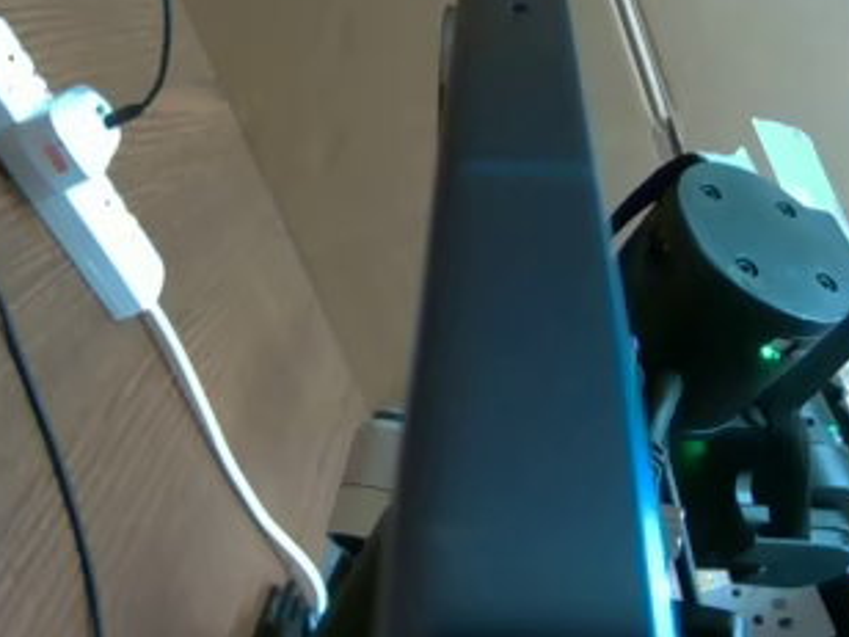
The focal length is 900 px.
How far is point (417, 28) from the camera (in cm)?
95.3
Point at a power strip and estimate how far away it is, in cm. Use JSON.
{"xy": [53, 144], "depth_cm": 51.8}
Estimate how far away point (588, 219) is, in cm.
7.9
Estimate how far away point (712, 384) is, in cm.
24.3
